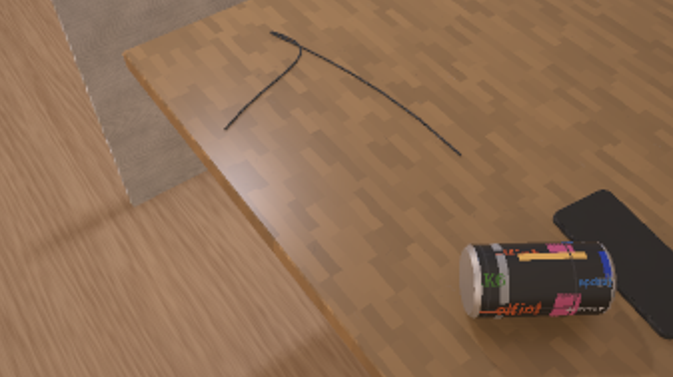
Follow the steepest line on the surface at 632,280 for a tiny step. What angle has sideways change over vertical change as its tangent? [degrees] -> 89°
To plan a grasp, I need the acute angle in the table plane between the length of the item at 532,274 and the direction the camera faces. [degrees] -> 86°
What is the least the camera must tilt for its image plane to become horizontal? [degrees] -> 38°
